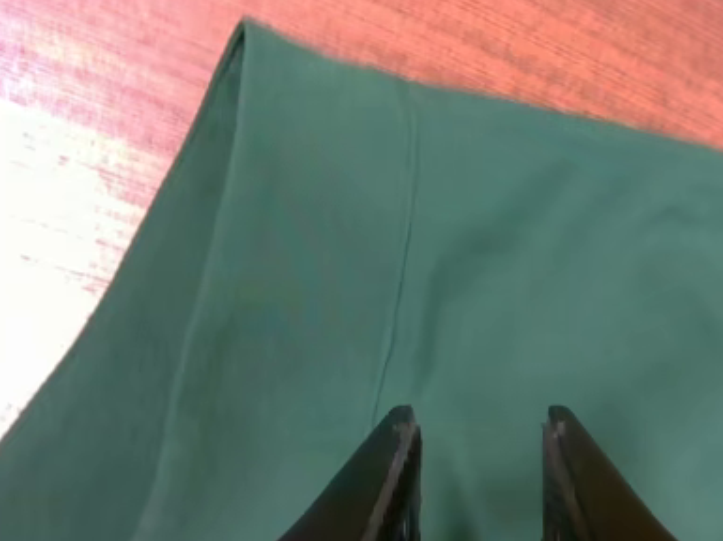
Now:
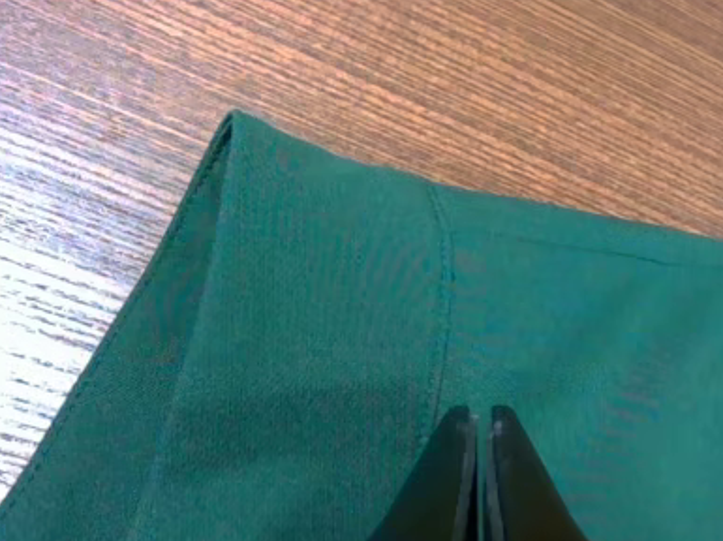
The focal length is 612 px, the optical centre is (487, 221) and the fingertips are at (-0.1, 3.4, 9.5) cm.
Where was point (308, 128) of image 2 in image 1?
[303, 36]
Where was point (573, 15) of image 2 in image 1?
out of view
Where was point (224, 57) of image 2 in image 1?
out of view
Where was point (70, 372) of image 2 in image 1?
[131, 224]
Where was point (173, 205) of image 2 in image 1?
[197, 101]
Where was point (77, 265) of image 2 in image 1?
[129, 145]
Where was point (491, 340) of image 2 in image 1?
[447, 217]
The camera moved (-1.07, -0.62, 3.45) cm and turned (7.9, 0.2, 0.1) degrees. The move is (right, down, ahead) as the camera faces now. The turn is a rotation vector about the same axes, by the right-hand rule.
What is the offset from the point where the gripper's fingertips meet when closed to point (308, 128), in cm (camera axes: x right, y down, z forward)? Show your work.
Match in image 1: (303, 36)
Lens distortion: small
Corrected for the turn = (303, 36) rotated by (-7.9, -0.2, -0.1) degrees = (306, 125)
Disparity in y = 125 - 128 = -3 px, too small to triangulate
Estimated depth ≈ 14.2 cm
Right of the camera = (x - centre x) · depth / focal length = (308 - 487) · 14.2 / 612 = -4.2 cm
Down from the camera = (y - centre y) · depth / focal length = (128 - 221) · 14.2 / 612 = -2.2 cm
From the fingertips = (right, down, depth) - fingertips = (-4.2, -2.2, 14.2) - (-0.1, 3.4, 9.5) = (-4.1, -5.6, 4.7) cm
Between the fingers? no
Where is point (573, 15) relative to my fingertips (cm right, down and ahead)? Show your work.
Match in image 1: out of view, so can't triangulate
Estimated depth ≈ 19.2 cm
Right of the camera = (x - centre x) · depth / focal length = (573 - 487) · 19.2 / 612 = 2.7 cm
Down from the camera = (y - centre y) · depth / focal length = (15 - 221) · 19.2 / 612 = -6.5 cm
From the fingertips = (right, down, depth) - fingertips = (2.7, -6.5, 19.2) - (-0.1, 3.4, 9.5) = (2.8, -9.9, 9.7) cm
Between the fingers? no
